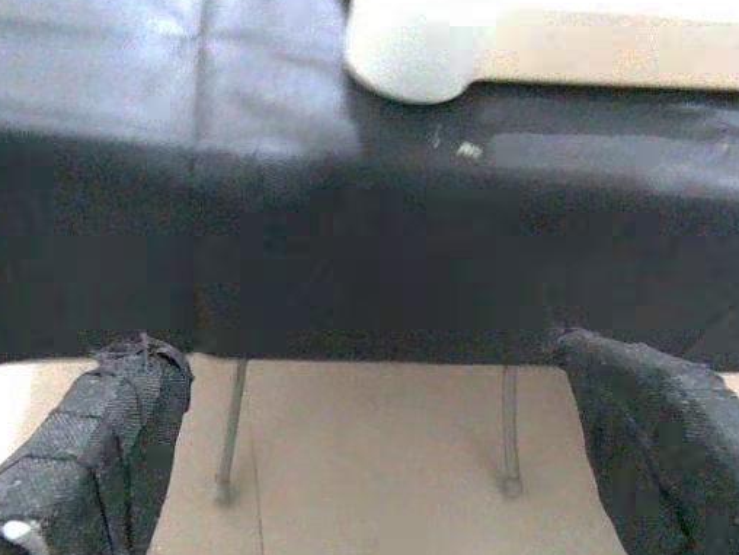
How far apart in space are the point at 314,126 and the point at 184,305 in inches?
3.24

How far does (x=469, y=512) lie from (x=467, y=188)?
0.718m

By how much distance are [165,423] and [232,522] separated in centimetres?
74.1

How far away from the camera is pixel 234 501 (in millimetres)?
762

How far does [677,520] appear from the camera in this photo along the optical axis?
0.072 meters

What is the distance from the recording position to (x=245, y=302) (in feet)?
0.736

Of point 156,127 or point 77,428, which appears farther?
point 156,127

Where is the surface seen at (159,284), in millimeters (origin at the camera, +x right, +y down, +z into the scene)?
(-78, 3, 216)

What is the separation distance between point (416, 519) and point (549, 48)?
704 millimetres

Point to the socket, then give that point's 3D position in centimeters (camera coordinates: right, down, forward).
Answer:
(421, 44), at (1.8, -8.2, 21.7)

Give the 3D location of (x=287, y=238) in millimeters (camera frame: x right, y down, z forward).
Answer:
(-29, -13, 210)

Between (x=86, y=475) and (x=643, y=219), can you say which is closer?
(x=86, y=475)

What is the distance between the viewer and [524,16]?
0.747 feet

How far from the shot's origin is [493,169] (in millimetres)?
217

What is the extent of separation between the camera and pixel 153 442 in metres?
0.080

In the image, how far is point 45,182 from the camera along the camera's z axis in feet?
0.619

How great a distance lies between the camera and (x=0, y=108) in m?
0.188

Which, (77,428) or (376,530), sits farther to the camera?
(376,530)
